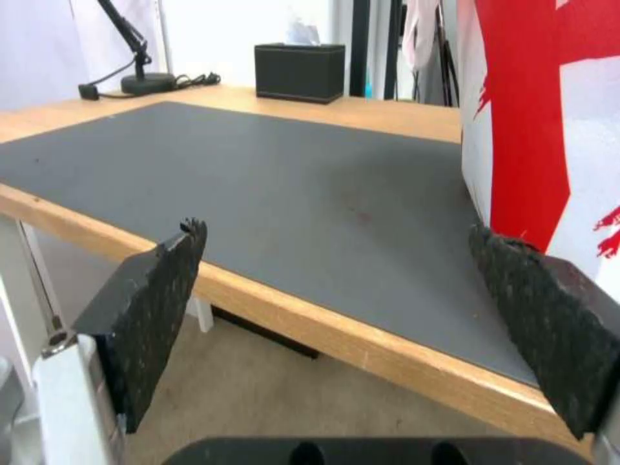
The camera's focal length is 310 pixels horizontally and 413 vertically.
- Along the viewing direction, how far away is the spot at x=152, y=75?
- 36.0 inches
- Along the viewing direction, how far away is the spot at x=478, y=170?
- 10.0 inches
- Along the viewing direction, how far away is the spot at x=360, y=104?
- 29.8 inches
